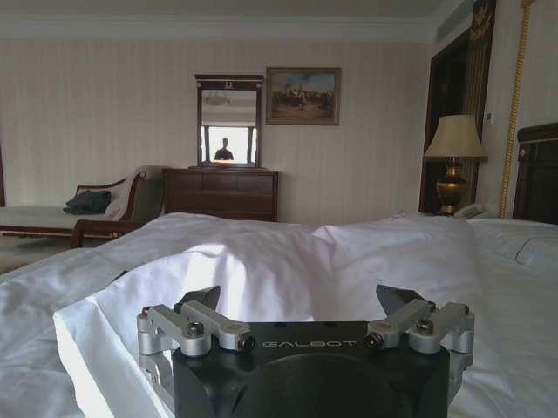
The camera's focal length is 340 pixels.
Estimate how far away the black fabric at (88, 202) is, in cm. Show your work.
Real size ≈ 43.7 cm
Edges: (66, 202), (109, 202)
Apparent size = 109 - 66 = 43 px
Distance from the camera = focal length * real size / apparent size = 340 * 43.7 / 43 = 345.5 cm
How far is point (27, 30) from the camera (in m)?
3.818
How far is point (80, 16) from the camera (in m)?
3.744
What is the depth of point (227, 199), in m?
3.465
